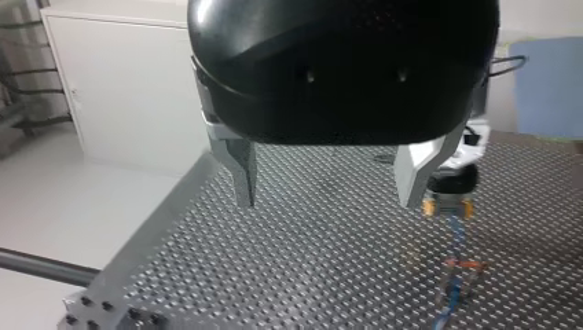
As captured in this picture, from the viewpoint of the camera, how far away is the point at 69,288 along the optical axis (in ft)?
4.72

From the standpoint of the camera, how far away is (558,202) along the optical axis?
29.71 inches

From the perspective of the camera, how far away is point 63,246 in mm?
1583

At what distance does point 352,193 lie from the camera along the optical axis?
762 millimetres

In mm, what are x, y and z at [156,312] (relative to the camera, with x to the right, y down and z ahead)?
(-180, 173, 537)

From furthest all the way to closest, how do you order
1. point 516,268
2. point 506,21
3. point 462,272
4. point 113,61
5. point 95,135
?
point 95,135 > point 113,61 > point 506,21 > point 516,268 > point 462,272

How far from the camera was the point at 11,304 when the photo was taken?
54.52 inches

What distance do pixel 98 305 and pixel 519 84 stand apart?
1.17 m

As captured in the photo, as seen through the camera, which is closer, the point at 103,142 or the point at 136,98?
the point at 136,98

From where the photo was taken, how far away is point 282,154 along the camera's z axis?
2.841 ft

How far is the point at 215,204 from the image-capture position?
72.5cm

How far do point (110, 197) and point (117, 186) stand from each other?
0.279 feet

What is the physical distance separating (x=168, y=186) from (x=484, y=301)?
1.58 m

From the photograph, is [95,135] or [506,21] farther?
[95,135]

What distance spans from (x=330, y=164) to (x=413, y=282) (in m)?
0.32

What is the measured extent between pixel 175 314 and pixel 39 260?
0.875 ft

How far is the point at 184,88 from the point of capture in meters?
1.67

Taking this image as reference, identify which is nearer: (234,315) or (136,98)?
(234,315)

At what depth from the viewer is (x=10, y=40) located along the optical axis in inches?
79.35

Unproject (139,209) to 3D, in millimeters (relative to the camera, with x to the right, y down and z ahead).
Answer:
(-659, 133, 1762)

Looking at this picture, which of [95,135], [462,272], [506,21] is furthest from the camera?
[95,135]

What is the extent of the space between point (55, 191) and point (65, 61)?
56.8 cm

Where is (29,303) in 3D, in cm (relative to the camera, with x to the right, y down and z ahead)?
(-88.6, 41.6, 139.0)
